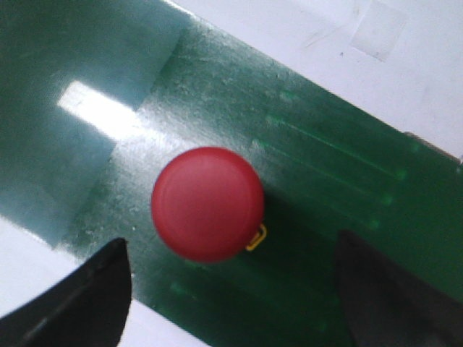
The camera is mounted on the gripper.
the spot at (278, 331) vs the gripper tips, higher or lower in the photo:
lower
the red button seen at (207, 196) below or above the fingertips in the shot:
above
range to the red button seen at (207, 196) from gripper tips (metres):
0.024
